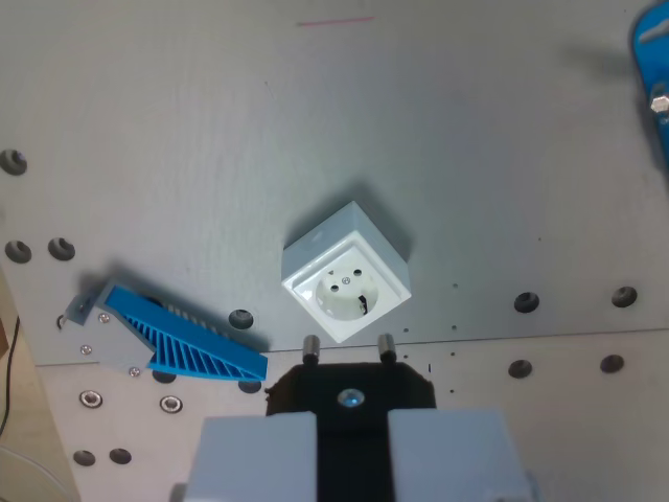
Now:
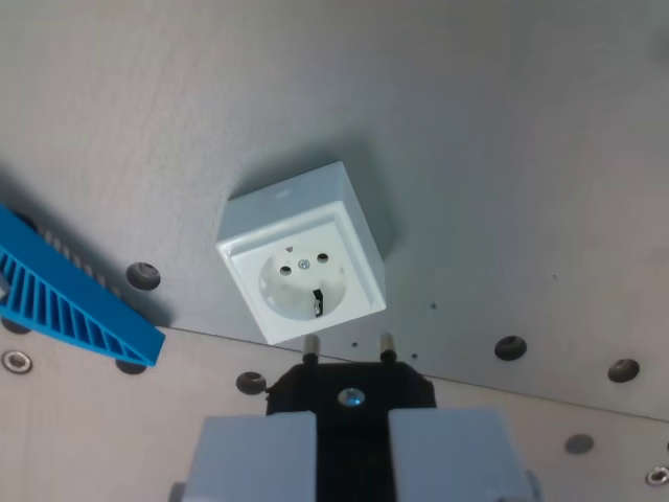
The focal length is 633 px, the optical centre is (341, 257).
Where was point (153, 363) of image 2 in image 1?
[263, 378]
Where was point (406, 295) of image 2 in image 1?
[431, 283]
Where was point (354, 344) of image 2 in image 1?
[406, 330]
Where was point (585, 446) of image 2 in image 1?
[617, 364]
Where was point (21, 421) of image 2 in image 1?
[183, 448]
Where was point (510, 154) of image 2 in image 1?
[472, 161]
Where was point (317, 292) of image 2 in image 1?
[361, 297]
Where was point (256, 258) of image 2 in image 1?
[310, 285]
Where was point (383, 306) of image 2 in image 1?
[408, 296]
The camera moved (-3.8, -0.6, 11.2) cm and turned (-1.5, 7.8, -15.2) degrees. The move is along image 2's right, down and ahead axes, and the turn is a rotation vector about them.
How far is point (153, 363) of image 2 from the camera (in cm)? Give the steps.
Same point in image 1: (263, 378)
Lens distortion: small
Without the rotation = (263, 378) rotated by (1.5, -7.8, 15.2) degrees = (147, 328)
Parallax in y = 328 - 363 = -35 px
Pixels from centre = 328 - 257 = 71 px
Depth = (focal length · move down - pixels from centre · move ahead) / parallax = (633 · (-0.6) - 71 · 11.2) / (-35) = (-379.8 - 795.2) / (-35) = -1175 / (-35) = 33.6 cm
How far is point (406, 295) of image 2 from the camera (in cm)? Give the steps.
Same point in image 1: (431, 283)
Lens distortion: small
Without the rotation = (431, 283) rotated by (1.5, -7.8, 15.2) degrees = (338, 278)
Parallax in x = 338 - 406 = -68 px
Pixels from centre = 338 - 341 = -3 px
Depth = (focal length · move right - pixels from centre · move ahead) / parallax = (633 · (-3.8) - (-3) · 11.2) / (-68) = (-2405.4 - (-33.6)) / (-68) = -2371.8 / (-68) = 34.9 cm
